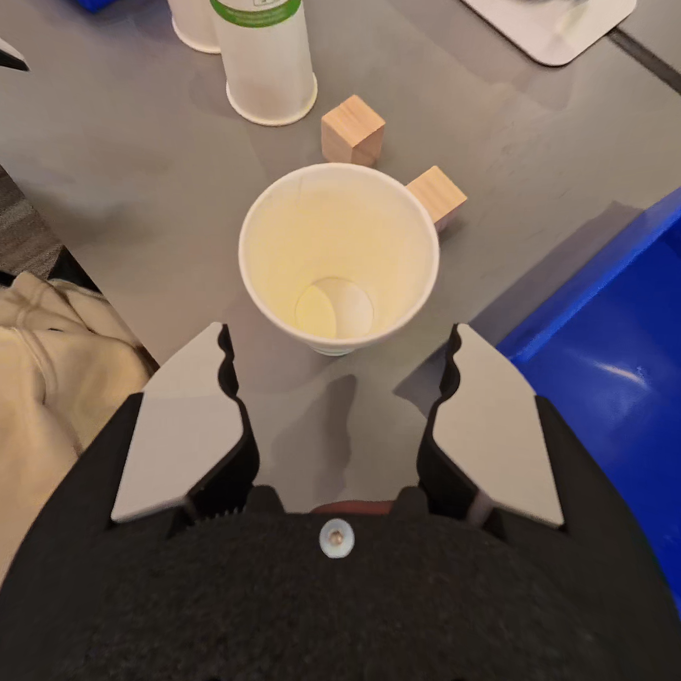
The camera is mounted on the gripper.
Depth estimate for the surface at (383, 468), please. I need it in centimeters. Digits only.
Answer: 22.0
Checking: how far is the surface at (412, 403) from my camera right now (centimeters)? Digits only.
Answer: 23.1
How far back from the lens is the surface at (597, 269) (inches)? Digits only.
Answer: 7.4
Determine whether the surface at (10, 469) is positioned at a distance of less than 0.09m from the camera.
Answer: No.
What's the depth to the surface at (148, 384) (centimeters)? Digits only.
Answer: 8.7
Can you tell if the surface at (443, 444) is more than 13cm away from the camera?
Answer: No.
